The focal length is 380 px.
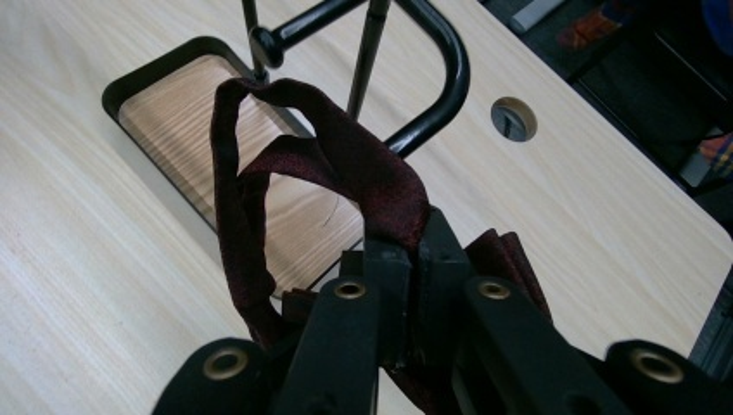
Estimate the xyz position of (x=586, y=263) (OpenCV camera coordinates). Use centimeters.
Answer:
(19.4, 5.0, 32.8)

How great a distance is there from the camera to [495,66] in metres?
0.375

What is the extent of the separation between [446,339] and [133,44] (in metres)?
0.343

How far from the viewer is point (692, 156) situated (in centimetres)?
114.0

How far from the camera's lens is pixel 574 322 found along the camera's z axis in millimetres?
309

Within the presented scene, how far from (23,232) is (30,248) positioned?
0.012 meters

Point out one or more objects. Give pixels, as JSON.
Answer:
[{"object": "dark maroon fabric strap", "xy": [346, 165]}]

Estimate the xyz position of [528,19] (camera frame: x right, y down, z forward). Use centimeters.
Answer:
(50.4, -58.2, 116.0)

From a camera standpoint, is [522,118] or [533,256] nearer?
[533,256]

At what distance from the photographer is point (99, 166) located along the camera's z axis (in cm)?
27.0

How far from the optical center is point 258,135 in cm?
29.2

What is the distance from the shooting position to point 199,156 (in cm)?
27.7

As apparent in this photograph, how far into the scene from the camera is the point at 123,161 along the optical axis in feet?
0.899

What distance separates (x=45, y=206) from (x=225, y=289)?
135mm

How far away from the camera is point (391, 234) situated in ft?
0.282

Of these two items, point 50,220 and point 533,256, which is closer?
point 50,220

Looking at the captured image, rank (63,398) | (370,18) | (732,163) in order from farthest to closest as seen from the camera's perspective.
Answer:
(732,163), (63,398), (370,18)

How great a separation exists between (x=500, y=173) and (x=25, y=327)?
0.366 meters
